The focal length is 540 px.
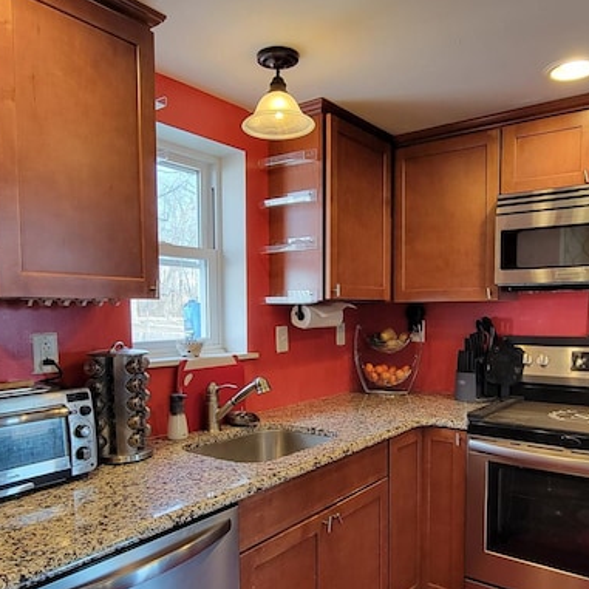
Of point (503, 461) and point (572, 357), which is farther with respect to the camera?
point (572, 357)

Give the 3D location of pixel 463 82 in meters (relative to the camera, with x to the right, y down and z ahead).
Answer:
(0.65, -0.80, 2.15)

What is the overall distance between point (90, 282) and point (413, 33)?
1243mm

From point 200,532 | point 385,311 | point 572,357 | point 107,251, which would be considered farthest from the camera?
point 385,311

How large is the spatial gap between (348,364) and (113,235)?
1.66 m

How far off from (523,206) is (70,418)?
1914 mm

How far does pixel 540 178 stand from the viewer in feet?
7.65

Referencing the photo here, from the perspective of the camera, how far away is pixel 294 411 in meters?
2.37

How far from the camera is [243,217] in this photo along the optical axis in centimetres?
239

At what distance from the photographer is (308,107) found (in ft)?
7.70

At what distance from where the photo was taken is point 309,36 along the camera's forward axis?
1.82 metres

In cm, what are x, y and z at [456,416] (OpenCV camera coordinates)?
(69, 52, 220)

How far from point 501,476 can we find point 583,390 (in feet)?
2.10

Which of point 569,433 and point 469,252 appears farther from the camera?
point 469,252

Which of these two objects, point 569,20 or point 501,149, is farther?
point 501,149

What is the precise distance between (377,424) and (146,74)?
1423 millimetres

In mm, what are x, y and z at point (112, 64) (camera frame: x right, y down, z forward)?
(-493, -618, 1593)

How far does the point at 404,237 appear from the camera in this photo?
2718 mm

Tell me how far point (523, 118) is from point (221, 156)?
4.30ft

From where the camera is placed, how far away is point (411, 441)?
215 cm

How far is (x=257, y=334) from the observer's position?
2.41 metres

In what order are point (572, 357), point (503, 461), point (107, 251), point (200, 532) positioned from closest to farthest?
point (200, 532) → point (107, 251) → point (503, 461) → point (572, 357)

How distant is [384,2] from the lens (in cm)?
162
